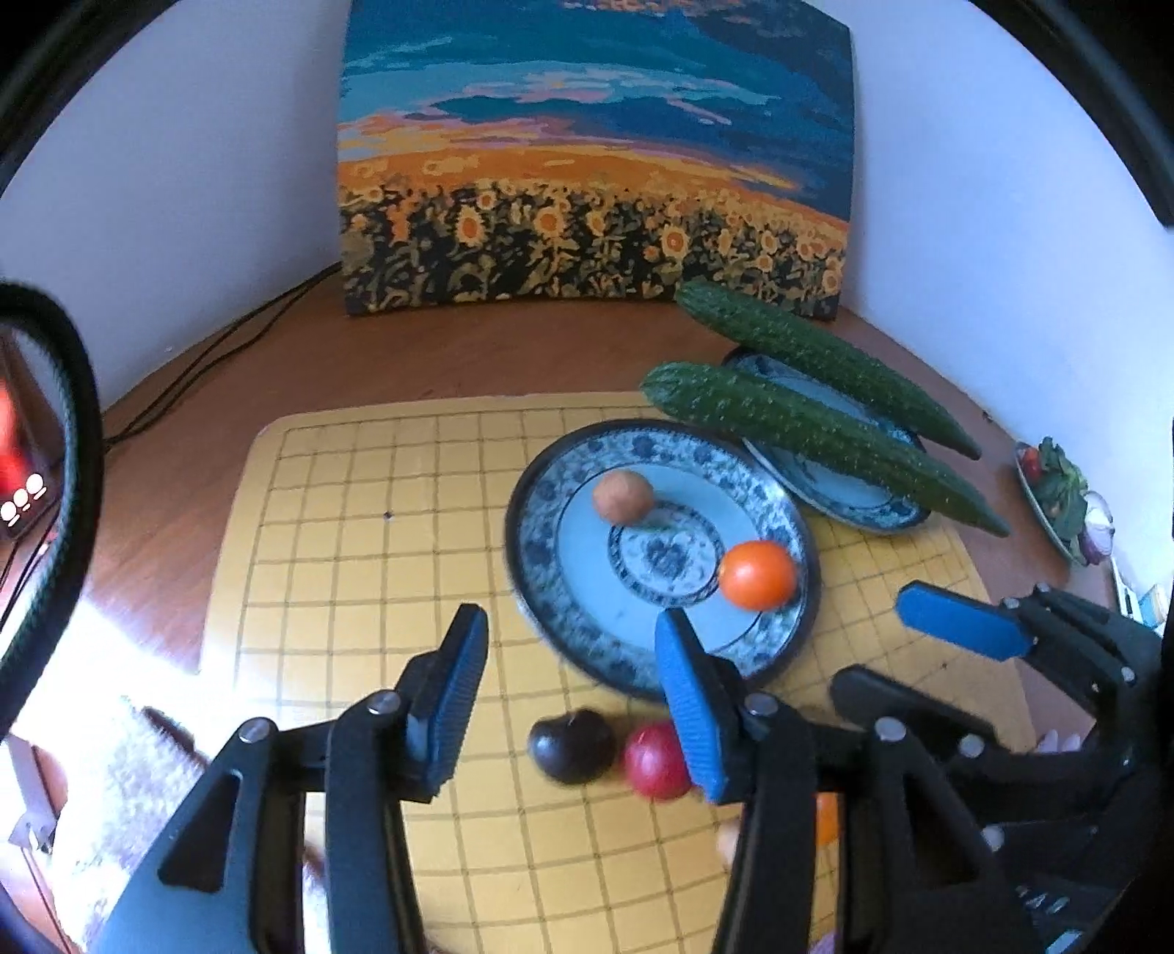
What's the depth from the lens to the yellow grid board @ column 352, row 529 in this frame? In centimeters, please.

19.3 cm

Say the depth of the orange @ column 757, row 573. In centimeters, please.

16.9 cm

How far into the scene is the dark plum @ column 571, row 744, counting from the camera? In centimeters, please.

12.8 cm

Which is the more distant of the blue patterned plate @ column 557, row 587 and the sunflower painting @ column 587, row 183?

the sunflower painting

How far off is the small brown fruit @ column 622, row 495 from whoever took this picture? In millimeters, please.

194 mm

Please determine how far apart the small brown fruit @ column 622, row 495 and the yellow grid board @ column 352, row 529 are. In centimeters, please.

12.5 cm

